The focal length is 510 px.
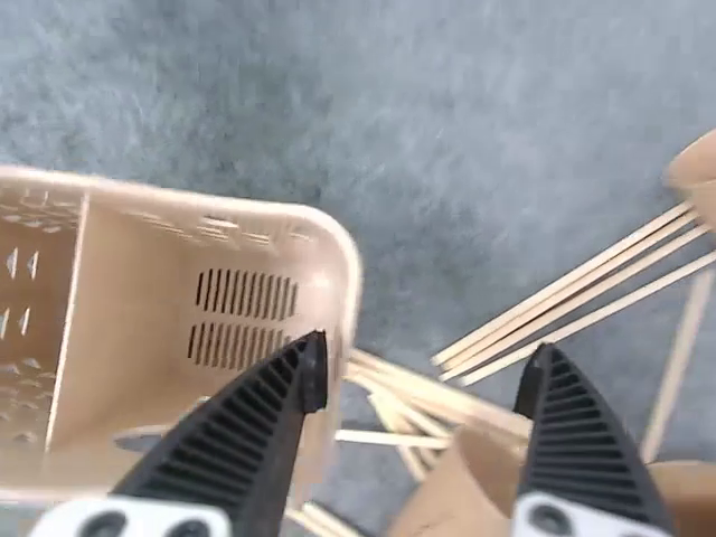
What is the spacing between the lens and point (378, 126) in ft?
0.97

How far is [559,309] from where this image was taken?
30.1 cm

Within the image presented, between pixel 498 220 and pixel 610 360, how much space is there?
0.355 feet

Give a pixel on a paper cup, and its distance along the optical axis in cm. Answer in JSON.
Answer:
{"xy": [470, 497], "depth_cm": 21.9}

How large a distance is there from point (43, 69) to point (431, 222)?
231 mm

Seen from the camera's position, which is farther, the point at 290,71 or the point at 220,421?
the point at 290,71

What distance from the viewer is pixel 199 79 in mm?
286

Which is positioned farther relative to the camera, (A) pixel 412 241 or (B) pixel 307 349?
(A) pixel 412 241

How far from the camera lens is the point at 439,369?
29.1 cm

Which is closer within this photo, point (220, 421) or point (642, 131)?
point (220, 421)

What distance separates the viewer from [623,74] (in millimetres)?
309

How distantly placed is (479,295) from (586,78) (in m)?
0.15

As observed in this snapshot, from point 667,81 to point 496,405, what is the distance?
22.4 centimetres

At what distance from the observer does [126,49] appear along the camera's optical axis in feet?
0.93

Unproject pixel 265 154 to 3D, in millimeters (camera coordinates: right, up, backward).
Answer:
(-50, 62, -288)

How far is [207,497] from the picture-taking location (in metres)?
0.08

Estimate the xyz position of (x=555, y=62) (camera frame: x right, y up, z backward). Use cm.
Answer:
(12.1, 12.1, -30.5)

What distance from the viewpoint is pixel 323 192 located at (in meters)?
0.29
